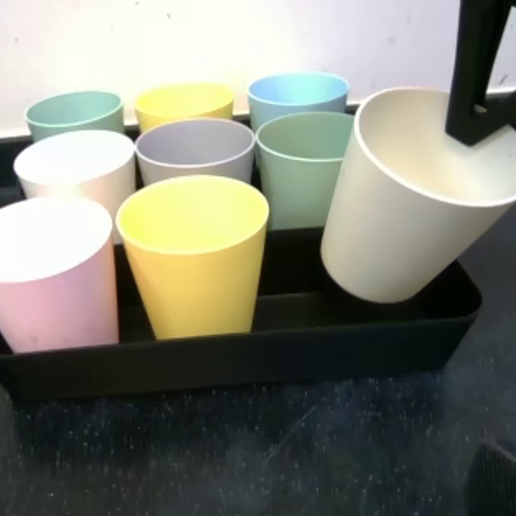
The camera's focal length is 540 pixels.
[INFO] farther object (the white cup at pixel (76, 164) | the tray at pixel (325, 335)): white cup
[INFO] the pink cup at pixel (7, 246) / the white cup at pixel (76, 164) distance (millimetres): 99
[INFO] Euclidean the yellow cup at pixel (190, 221)–the tray at pixel (325, 335) (millimetres): 96
[INFO] width of the yellow cup at pixel (190, 221) in scene (millimetres): 64
